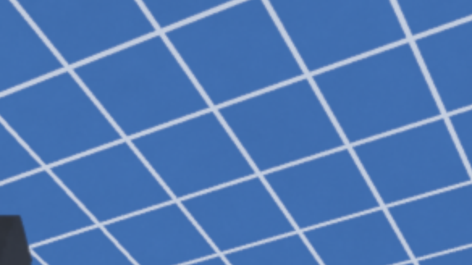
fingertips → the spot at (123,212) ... 200 millimeters
